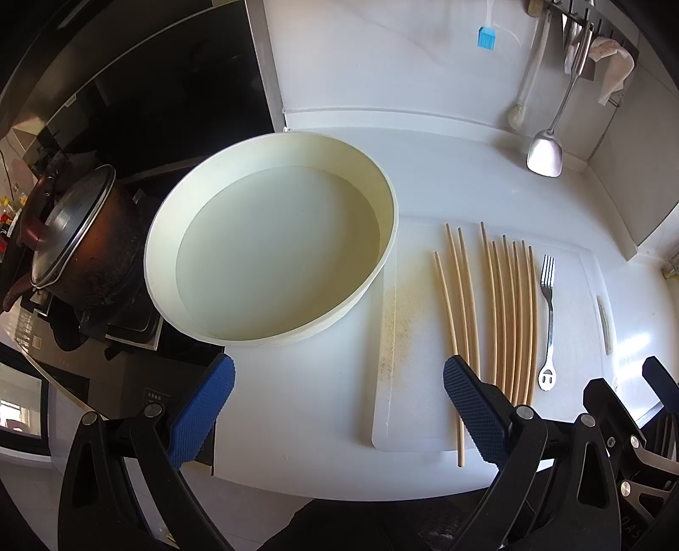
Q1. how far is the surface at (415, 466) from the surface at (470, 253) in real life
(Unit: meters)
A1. 0.249m

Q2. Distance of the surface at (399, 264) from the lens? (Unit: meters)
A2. 0.289m

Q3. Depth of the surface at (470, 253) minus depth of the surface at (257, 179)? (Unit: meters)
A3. -0.052m

